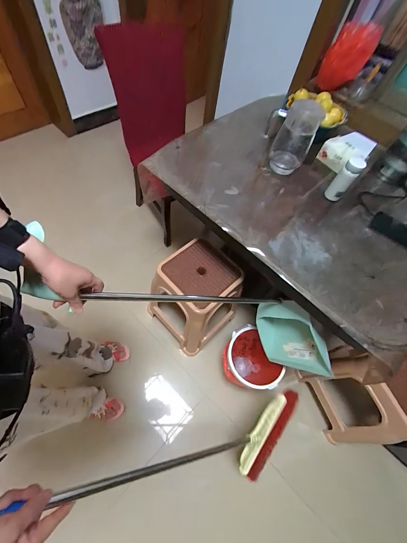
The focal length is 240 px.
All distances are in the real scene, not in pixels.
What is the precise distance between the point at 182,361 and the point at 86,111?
190.2cm

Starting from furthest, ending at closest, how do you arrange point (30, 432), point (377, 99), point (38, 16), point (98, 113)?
1. point (98, 113)
2. point (38, 16)
3. point (377, 99)
4. point (30, 432)

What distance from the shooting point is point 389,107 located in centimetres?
99.8

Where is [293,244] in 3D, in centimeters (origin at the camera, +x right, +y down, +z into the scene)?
(28.0, -8.5, 74.9)

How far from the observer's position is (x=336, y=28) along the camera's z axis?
2.997 feet

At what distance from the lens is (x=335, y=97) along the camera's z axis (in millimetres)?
975

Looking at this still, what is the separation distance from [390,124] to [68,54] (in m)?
1.752

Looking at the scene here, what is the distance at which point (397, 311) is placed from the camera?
2.144 feet

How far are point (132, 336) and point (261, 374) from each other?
0.689m

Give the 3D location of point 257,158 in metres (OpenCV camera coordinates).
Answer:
(0.203, -0.429, 0.908)

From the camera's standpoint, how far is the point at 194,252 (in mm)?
1003

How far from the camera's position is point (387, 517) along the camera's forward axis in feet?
3.277

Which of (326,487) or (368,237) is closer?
(368,237)

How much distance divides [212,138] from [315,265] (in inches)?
25.29

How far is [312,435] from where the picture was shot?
119.3cm

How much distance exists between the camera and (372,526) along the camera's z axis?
985 millimetres

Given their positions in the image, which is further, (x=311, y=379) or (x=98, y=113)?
(x=98, y=113)

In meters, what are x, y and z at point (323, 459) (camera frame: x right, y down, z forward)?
(0.574, 0.896, 1.144)

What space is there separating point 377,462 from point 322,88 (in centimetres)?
169.7

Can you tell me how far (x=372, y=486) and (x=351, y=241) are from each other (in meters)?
1.110

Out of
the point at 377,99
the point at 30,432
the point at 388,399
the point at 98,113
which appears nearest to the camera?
the point at 30,432

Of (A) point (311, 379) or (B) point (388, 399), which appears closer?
(B) point (388, 399)

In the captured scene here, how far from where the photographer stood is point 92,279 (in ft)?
1.591
